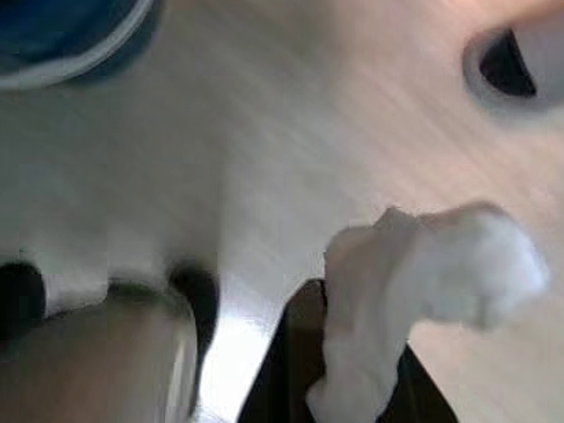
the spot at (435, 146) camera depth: 61 cm
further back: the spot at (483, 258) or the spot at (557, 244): the spot at (557, 244)
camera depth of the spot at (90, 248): 61 cm
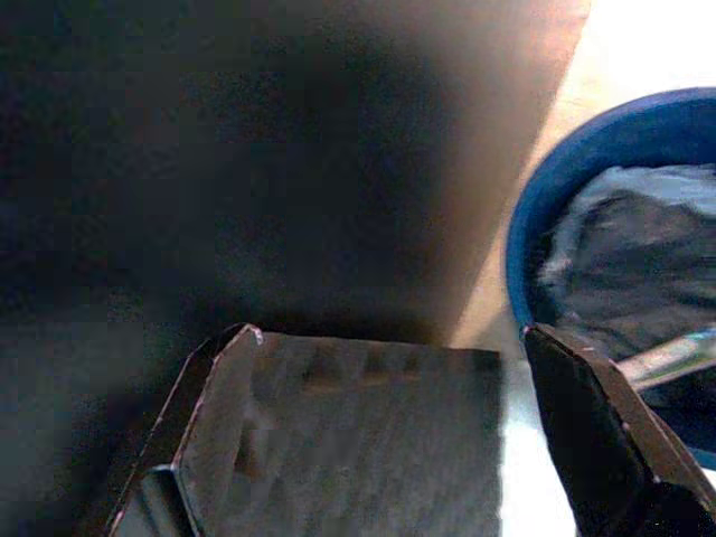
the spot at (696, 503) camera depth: 6 cm
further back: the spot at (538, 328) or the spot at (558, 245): the spot at (558, 245)
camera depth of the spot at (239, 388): 10 cm
